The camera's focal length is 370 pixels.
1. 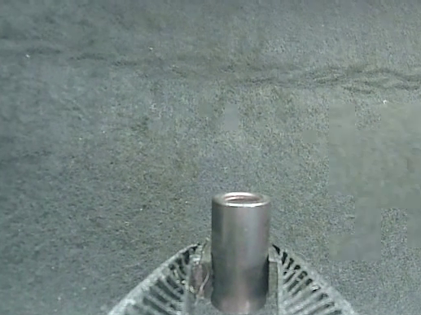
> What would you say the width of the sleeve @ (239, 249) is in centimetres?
1.8 centimetres.
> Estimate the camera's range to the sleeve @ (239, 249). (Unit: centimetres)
11.7 centimetres.
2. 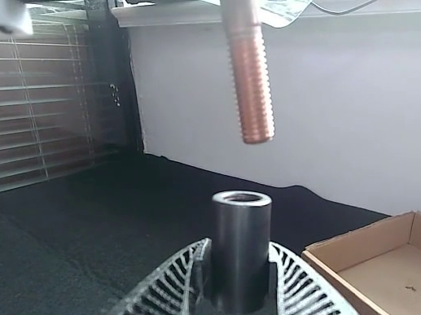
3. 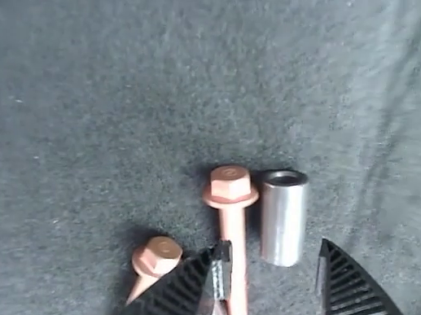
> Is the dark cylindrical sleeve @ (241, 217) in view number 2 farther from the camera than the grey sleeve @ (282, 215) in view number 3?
No.
